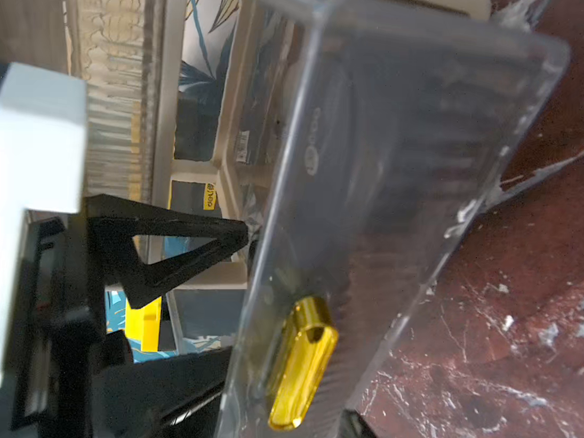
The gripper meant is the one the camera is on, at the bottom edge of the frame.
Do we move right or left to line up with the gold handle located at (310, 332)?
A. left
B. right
B. right
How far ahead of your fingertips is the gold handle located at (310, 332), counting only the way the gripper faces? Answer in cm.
1.6 cm
